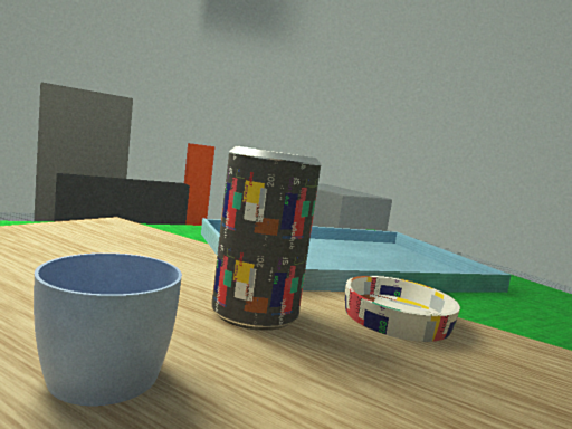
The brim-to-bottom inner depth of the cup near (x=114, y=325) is 48 mm.
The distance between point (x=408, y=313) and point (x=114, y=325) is 205 mm.
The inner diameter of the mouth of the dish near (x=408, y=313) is 84 mm.
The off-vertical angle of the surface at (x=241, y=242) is 0 deg.
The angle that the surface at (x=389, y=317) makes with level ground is 85 deg.
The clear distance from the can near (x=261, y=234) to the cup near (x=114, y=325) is 60 mm.
